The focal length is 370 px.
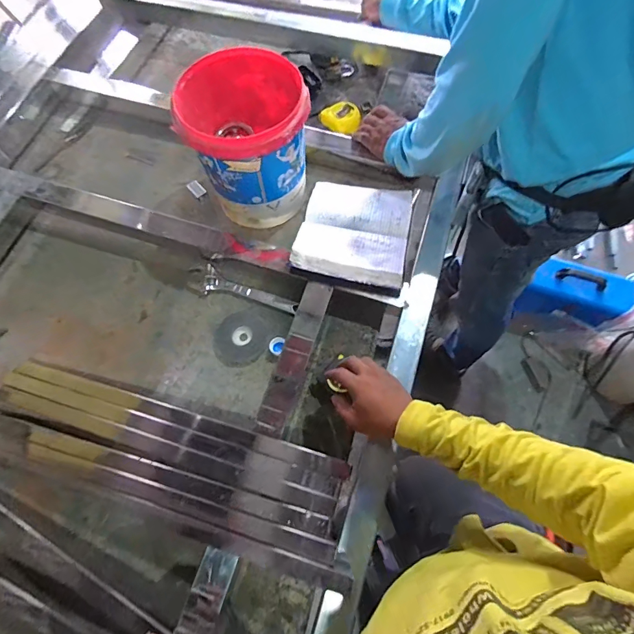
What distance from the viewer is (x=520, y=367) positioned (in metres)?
1.458

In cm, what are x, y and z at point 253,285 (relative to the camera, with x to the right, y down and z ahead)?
(-12.9, -6.4, 75.9)

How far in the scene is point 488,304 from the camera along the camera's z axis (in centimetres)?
94.5

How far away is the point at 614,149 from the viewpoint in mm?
593

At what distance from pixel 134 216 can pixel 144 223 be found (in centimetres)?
2.6

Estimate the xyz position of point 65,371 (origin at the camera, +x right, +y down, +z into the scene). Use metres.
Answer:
(-0.462, 0.099, 0.688)

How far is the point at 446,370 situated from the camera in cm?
137.5

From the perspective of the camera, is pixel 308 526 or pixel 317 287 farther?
pixel 317 287

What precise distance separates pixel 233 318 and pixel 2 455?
0.448 m

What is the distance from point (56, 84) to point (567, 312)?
170.2cm

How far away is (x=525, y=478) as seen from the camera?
395 mm

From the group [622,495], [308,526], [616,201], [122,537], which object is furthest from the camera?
[616,201]

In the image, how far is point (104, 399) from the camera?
64.9 centimetres

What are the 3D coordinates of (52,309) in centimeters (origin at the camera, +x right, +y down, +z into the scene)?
(-53.8, -1.5, 76.3)

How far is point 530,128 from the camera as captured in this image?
60.3 centimetres

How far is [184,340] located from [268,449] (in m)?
0.285

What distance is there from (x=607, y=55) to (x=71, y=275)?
100.0 cm

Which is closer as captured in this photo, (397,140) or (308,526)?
(308,526)

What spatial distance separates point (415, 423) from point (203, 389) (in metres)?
0.395

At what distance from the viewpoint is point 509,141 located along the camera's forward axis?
24.80 inches

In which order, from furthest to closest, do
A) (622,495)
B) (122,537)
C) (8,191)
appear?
(8,191), (122,537), (622,495)

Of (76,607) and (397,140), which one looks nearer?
(76,607)

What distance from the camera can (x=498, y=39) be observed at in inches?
20.58
